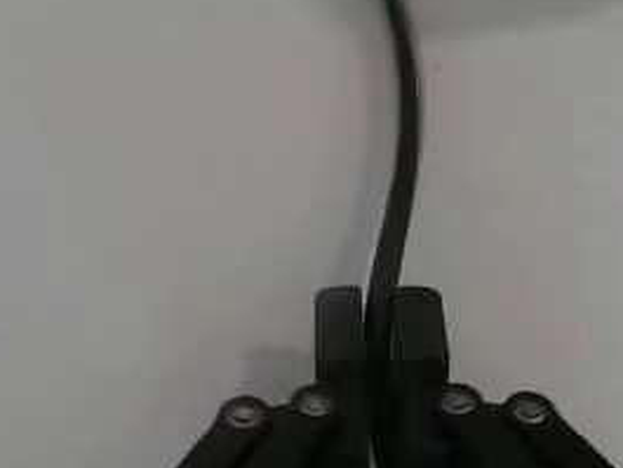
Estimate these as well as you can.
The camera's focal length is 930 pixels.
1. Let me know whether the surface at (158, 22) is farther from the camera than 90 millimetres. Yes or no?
Yes
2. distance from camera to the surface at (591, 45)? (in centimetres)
I'd say 21 centimetres.
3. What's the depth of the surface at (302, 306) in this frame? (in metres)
It's roughly 0.19 metres from the lens.
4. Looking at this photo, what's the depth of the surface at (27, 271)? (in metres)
It's 0.20 metres away.
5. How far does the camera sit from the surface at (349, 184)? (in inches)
8 inches, roughly.
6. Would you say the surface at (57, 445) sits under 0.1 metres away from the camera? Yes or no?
No
